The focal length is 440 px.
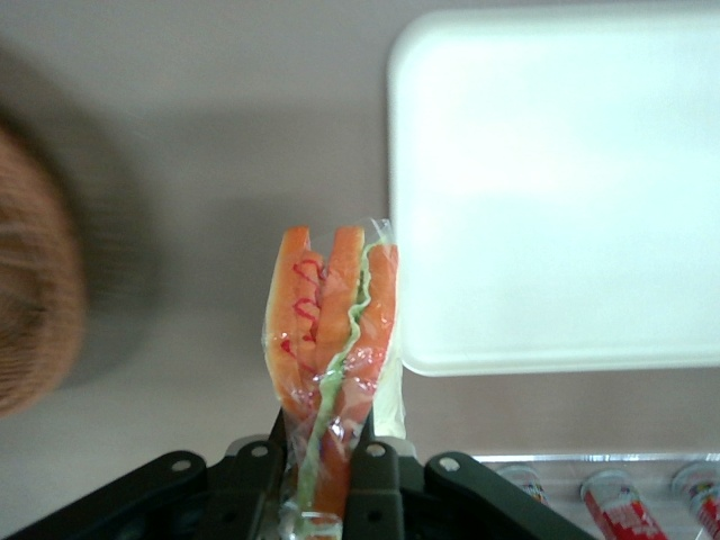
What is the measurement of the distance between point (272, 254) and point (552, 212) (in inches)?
8.35

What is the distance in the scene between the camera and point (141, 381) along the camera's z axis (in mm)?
390

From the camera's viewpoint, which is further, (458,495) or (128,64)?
(128,64)

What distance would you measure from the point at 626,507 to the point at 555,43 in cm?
41.5

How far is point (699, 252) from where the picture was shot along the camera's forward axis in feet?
1.104

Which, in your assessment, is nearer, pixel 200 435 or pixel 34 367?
pixel 34 367

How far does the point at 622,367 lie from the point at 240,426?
0.356 meters

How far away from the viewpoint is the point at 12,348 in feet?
1.150

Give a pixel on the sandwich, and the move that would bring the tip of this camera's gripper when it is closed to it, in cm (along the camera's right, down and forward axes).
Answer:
[331, 336], offset (0.2, -3.3, -2.6)

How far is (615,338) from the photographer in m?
0.372

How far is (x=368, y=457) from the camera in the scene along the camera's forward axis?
0.372 ft

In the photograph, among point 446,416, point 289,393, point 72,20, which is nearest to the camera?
point 289,393

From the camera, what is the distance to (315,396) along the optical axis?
0.426 feet

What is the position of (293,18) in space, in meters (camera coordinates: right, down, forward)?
(-0.043, -0.158, 0.266)

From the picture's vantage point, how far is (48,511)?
1.540 ft

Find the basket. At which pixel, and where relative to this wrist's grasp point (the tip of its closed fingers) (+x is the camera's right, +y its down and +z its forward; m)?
(34, 304), offset (-0.242, -0.030, 0.171)

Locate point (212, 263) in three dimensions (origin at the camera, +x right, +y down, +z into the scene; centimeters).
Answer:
(-11.8, -0.9, 33.9)

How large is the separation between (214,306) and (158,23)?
0.202m

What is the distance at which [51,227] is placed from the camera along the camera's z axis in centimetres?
26.4
